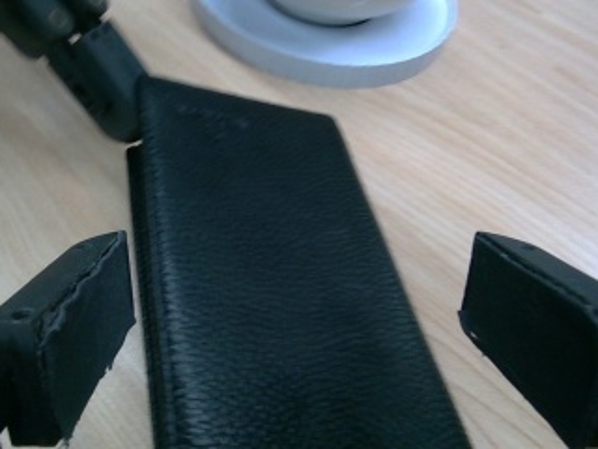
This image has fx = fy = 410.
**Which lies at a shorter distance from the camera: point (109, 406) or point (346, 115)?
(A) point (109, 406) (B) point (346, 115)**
A

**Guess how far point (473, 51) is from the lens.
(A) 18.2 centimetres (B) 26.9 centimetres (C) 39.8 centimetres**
B

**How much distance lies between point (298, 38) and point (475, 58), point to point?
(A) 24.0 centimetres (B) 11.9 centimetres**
B

